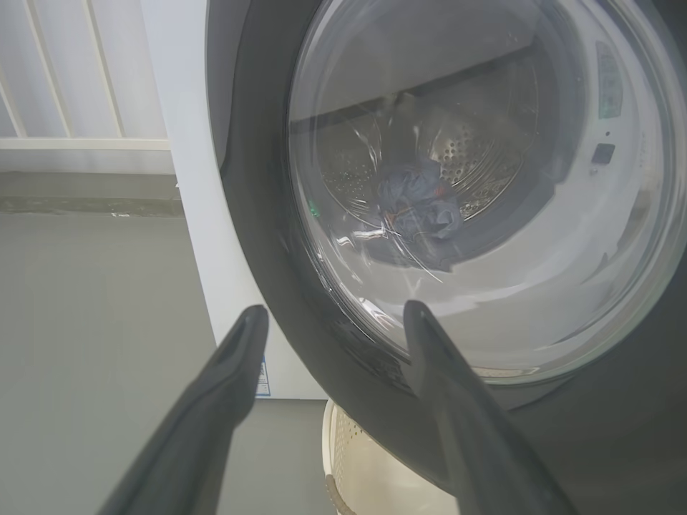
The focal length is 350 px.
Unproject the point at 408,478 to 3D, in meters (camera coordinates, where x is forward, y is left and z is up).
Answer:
(0.508, -0.093, -0.322)

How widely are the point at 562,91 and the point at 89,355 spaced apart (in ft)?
2.930

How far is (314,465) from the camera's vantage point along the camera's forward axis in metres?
0.516

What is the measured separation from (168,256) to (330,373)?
0.807 meters

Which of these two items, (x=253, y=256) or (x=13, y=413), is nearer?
(x=253, y=256)

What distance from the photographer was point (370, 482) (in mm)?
504

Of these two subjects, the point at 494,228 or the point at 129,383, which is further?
the point at 129,383

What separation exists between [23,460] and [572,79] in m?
0.885

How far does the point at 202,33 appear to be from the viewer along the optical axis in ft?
1.056

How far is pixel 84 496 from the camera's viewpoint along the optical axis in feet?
1.533

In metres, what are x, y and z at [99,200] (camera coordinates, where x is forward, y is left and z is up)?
(1.143, 0.815, 0.189)

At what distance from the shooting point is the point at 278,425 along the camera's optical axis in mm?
568

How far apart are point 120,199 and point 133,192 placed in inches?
1.88

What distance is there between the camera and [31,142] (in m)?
1.089

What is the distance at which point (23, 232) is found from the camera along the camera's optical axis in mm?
1109

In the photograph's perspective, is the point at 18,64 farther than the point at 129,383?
Yes

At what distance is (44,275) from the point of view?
911 mm
